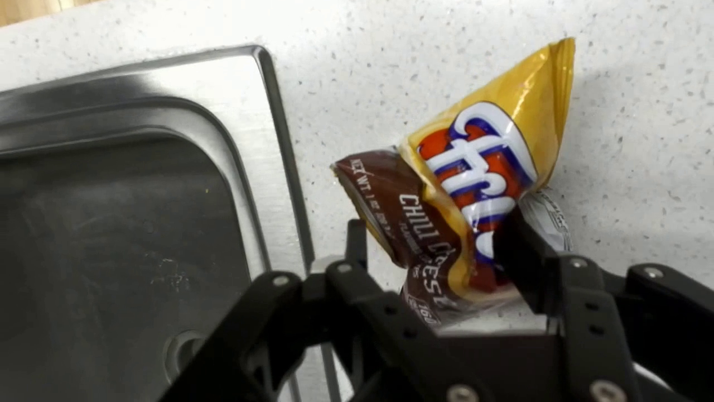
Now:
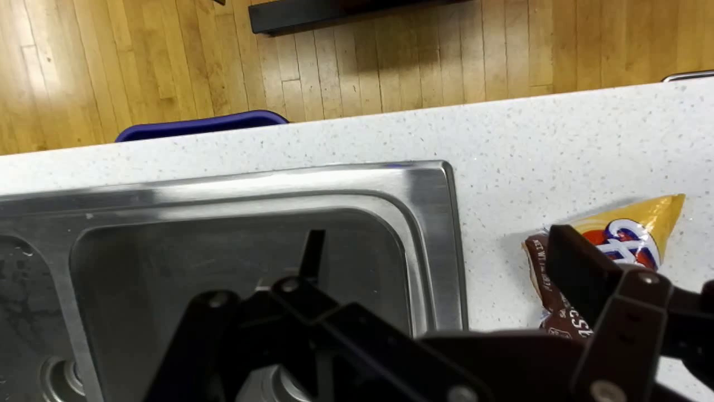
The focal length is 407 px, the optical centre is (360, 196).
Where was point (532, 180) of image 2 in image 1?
[383, 66]
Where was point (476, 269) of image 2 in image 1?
[321, 209]
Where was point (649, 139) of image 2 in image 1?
out of view
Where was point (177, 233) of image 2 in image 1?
[52, 188]
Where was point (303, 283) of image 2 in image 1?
on the gripper
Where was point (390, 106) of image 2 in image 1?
hidden
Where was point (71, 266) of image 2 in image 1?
out of view
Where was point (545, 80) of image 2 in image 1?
hidden
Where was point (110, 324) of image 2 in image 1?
out of view
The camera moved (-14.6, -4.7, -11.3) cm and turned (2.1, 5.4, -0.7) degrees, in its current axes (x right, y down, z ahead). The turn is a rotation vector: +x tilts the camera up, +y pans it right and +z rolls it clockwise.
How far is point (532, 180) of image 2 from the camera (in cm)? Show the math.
Match in image 1: (383, 66)
Lens distortion: small
Without the rotation = (383, 66) rotated by (-2.1, -5.4, 0.7) degrees = (346, 82)
Shift in x = 346 - 532 = -186 px
Pixels from centre = 346 - 360 = -14 px
Depth = (focal length × move right - pixels from centre × move ahead) / shift = (407 × (-14.6) - (-14) × (-11.3)) / (-186) = (-5942.2 - 158.2) / (-186) = -6100.4 / (-186) = 32.8 cm
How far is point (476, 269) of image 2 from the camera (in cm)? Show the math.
Match in image 1: (321, 209)
Lens distortion: small
Without the rotation = (321, 209) rotated by (-2.1, -5.4, 0.7) degrees = (281, 224)
Shift in x = 281 - 476 = -195 px
Pixels from centre = 281 - 360 = -79 px
Depth = (focal length × move right - pixels from centre × move ahead) / shift = (407 × (-14.6) - (-79) × (-11.3)) / (-195) = (-5942.2 - 892.7) / (-195) = -6834.9 / (-195) = 35.1 cm
